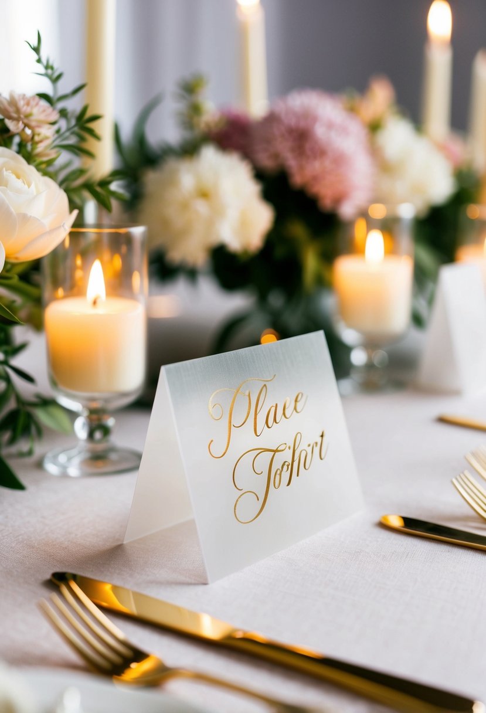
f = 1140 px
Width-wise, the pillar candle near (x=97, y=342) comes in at 5 centimeters.
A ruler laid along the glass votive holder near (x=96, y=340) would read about 12 centimeters.
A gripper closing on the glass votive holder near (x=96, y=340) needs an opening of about 5 centimeters.
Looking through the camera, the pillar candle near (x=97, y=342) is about 56 centimeters away.
